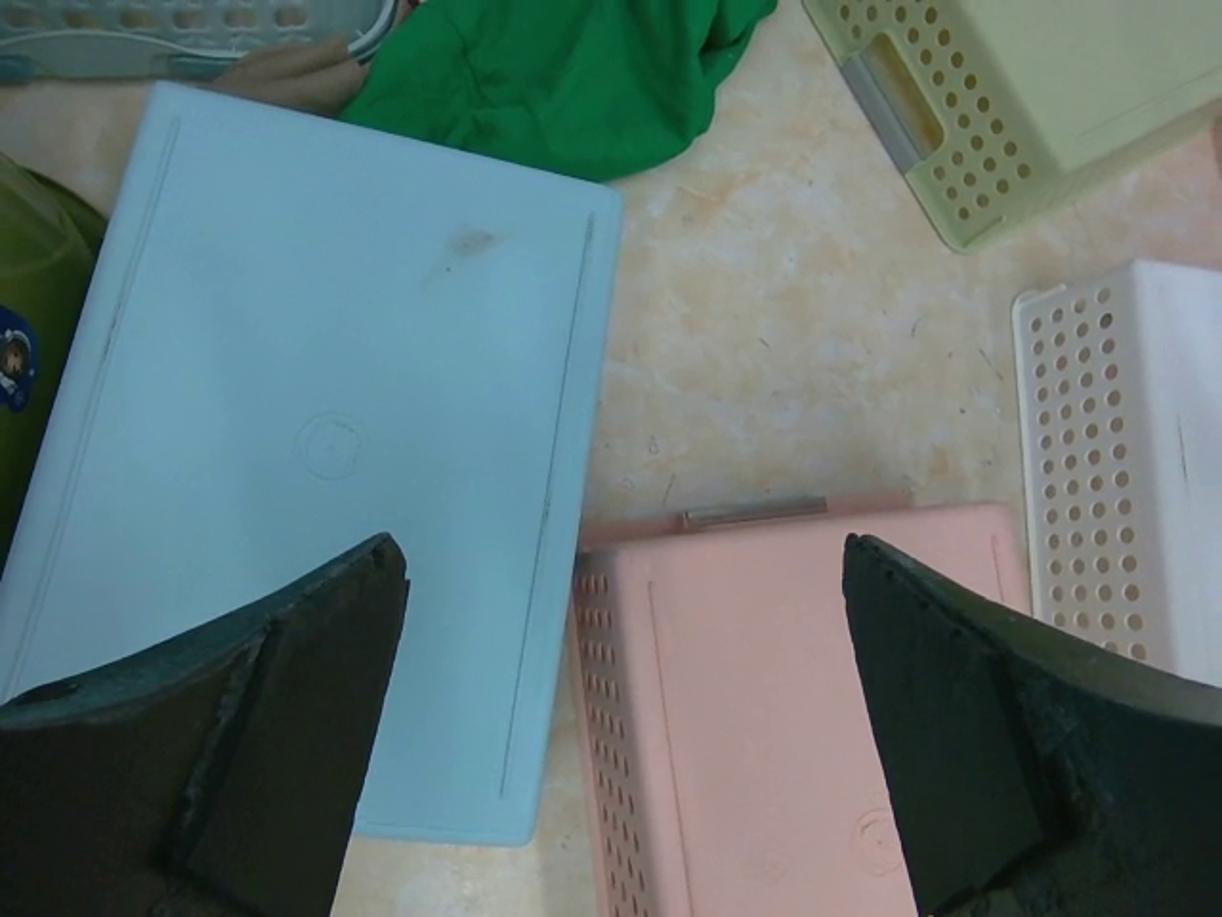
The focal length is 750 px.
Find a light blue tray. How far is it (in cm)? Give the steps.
Position in the image: (340, 335)
Edge pixels: (56, 407), (574, 531)
Span in pixels = sqrt((574 - 56)**2 + (531 - 407)**2) = 533 px
Real span ~ 18.9 cm
Distance from the camera = focal length * real span / span in pixels = 750 * 18.9 / 533 = 26.6 cm
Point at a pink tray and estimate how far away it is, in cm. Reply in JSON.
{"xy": [736, 774], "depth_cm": 29.1}
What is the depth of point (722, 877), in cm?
28.3
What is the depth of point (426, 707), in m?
0.27
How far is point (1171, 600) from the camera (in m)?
0.36
